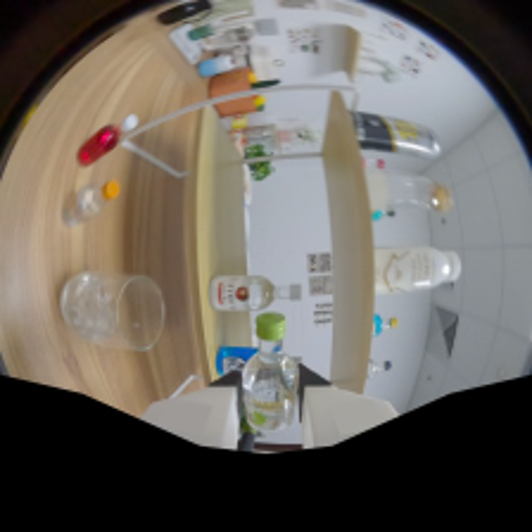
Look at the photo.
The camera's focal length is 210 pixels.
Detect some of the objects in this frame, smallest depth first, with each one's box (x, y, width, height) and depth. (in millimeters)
clear glass cup: [59, 271, 107, 81]; 115 mm
silver black bottle: [352, 112, 87, 47]; 176 mm
white bottle: [375, 247, 86, 47]; 179 mm
green plant: [240, 416, 16, 19]; 202 mm
white bottle: [209, 276, 93, 35]; 212 mm
wooden shelf: [323, 93, 52, 299]; 212 mm
blue package: [216, 347, 43, 28]; 226 mm
wooden shelf: [190, 107, 62, 273]; 260 mm
green plant: [245, 145, 31, 35]; 1322 mm

